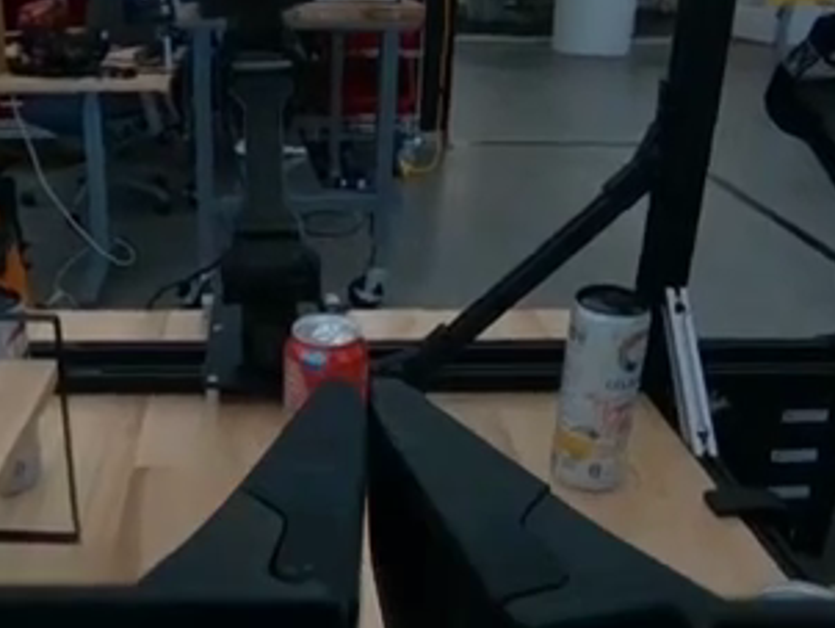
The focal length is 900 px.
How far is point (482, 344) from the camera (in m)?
0.899
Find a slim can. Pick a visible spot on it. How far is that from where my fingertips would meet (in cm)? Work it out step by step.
Where the fingertips would meet: at (382, 431), depth ≈ 11.0 cm
Slim can: at (609, 319), depth ≈ 65.8 cm
Forward = object depth − fingertip depth = 65.8 − 11.0 = 54.8 cm
Right of the fingertips ≈ 21.8 cm
Down from the fingertips ≈ 1.4 cm
Straight-line distance = √(forward² + right² + down²) = √(54.8² + 21.8² + 1.4²) = 59.0 cm
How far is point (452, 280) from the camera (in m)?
3.167
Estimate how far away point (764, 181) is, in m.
4.431
